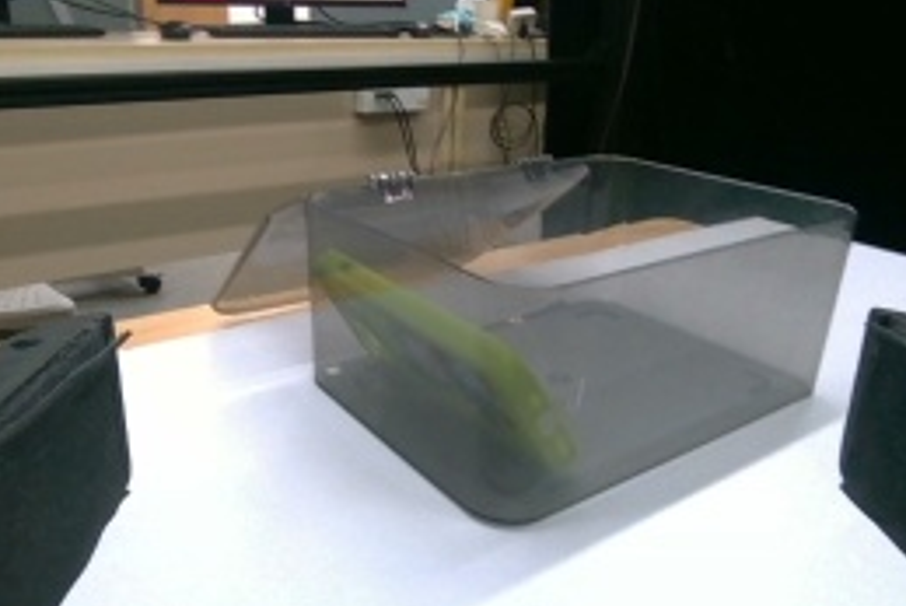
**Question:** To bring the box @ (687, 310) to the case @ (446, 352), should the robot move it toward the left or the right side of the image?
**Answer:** left

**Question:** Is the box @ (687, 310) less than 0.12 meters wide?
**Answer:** no

